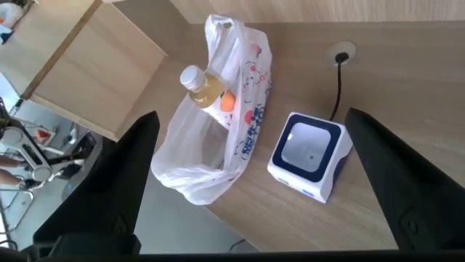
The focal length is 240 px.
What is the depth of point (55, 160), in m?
1.721
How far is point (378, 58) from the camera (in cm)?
41.0
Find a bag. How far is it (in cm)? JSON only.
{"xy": [237, 43], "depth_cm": 47.1}
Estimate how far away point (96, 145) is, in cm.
178.0
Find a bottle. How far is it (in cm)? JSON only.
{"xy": [211, 94], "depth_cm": 40.8}
